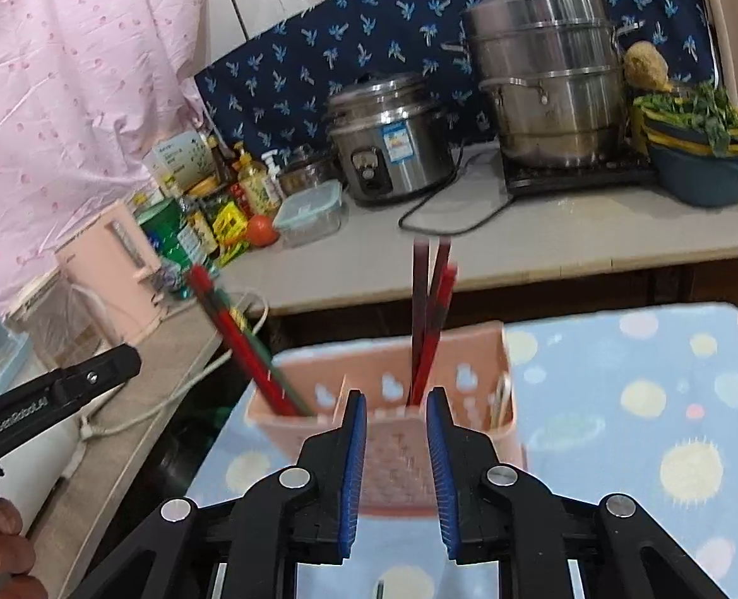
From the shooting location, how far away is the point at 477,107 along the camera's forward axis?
91.6 centimetres

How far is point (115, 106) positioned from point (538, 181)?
102.2 centimetres

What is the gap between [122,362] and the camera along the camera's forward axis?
0.17 metres

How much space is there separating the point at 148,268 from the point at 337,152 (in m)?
0.45

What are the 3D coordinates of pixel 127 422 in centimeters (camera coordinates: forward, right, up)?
(44.2, -33.3, -16.4)

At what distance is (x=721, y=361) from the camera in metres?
0.28

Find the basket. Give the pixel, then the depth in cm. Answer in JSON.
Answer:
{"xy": [474, 361], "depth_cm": 26.7}

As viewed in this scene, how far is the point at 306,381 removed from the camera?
313mm

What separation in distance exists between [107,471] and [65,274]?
14.42 inches

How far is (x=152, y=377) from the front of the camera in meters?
0.53

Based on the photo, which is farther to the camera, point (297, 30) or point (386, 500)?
point (297, 30)

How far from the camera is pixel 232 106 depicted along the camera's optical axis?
1.06 meters

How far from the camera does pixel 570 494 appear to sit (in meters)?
0.26

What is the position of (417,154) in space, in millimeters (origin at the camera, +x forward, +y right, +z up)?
(745, 95, 293)

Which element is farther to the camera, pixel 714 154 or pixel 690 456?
pixel 714 154

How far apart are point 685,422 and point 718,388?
5.9 centimetres

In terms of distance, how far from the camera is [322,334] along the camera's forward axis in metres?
0.71

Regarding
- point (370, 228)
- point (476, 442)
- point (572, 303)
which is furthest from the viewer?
point (370, 228)
